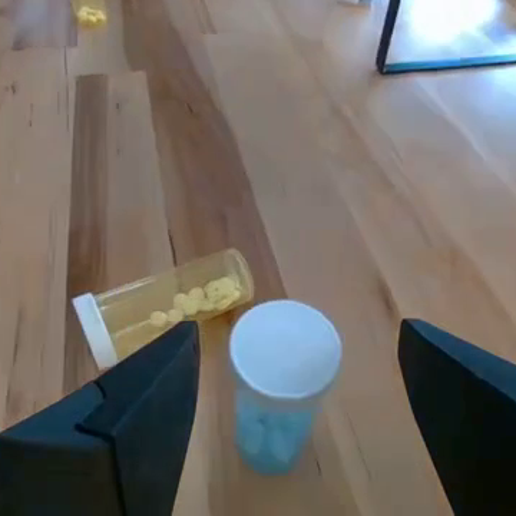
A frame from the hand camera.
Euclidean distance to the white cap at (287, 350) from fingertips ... 0.6 cm
